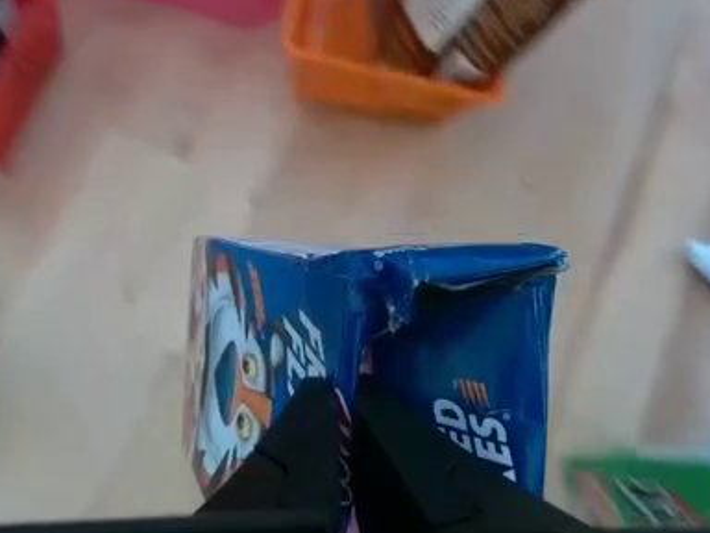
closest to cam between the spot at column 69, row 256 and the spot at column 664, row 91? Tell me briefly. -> Pretty sure it's the spot at column 69, row 256.
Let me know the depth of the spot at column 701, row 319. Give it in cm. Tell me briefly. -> 34.9 cm or so.
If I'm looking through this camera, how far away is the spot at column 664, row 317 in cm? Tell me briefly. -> Roughly 34.6 cm.
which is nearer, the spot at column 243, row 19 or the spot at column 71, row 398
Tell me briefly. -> The spot at column 71, row 398 is closer.
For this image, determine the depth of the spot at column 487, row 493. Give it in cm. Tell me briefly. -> 6.5 cm or so.
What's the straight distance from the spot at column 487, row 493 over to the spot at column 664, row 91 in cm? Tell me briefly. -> Looks like 38.9 cm.
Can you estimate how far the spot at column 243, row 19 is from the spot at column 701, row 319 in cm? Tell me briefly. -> My estimate is 30.9 cm.
